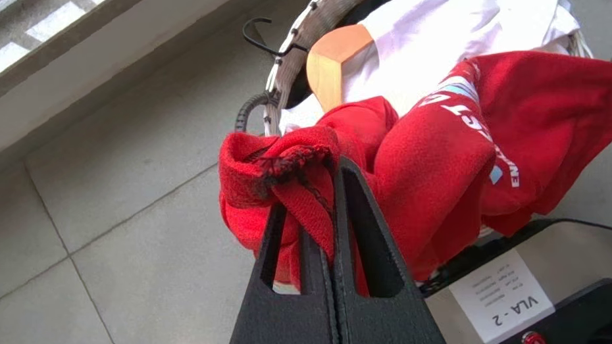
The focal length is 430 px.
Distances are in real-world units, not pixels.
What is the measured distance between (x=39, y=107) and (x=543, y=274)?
2.760ft

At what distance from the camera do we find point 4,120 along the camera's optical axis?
711 millimetres

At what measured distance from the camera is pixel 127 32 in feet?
2.28

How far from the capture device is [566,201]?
2.610 feet

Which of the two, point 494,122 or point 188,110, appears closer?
point 494,122

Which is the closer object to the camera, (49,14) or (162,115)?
(49,14)

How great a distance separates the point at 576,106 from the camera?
1.522 ft

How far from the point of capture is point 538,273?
0.56m

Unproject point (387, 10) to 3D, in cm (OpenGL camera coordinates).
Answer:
(9.6, 19.1, -52.0)

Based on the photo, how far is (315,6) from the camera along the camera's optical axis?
53.2 centimetres

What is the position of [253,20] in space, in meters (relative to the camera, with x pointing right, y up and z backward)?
(-0.106, 0.302, -0.854)

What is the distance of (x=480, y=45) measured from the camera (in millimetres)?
498

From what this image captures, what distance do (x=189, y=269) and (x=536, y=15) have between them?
713mm

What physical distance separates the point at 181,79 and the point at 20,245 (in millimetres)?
493

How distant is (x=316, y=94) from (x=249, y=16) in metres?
0.41

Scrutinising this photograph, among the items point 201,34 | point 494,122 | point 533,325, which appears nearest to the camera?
point 494,122

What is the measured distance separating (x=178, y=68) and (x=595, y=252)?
765 millimetres

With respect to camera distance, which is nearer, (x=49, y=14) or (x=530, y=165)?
(x=530, y=165)

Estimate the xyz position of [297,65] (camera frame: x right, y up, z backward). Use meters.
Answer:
(-0.012, 0.138, -0.559)

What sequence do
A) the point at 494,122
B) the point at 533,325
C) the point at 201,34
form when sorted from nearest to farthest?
the point at 494,122
the point at 533,325
the point at 201,34

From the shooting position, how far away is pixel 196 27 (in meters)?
0.80

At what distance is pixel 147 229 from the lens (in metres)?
0.86

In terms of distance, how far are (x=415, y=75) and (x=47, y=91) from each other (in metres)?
0.60
